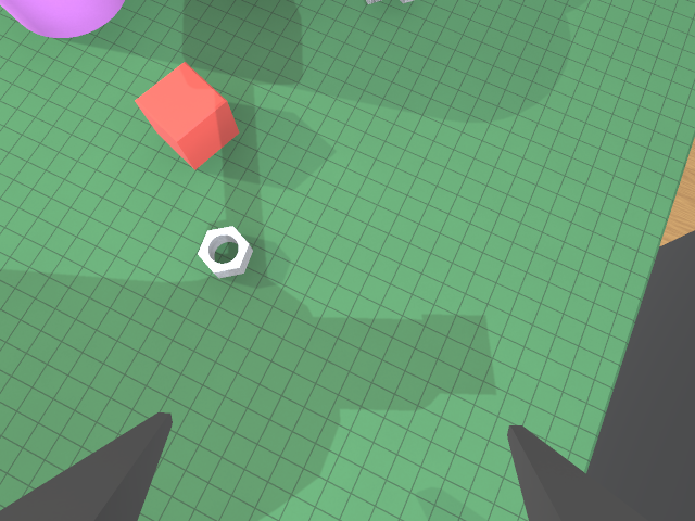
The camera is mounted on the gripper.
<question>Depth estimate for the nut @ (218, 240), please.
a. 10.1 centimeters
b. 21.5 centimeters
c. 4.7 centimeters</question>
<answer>b</answer>
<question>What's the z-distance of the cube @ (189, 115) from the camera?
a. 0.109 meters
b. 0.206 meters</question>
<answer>b</answer>
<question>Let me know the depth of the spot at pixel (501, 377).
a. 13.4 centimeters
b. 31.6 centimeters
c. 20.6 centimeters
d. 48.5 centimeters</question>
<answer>c</answer>
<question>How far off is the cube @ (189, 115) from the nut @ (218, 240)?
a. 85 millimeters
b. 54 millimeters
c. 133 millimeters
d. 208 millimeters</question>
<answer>b</answer>
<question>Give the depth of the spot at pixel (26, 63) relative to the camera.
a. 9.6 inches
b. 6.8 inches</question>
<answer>a</answer>
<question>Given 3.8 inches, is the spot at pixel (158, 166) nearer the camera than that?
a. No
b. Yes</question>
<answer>a</answer>
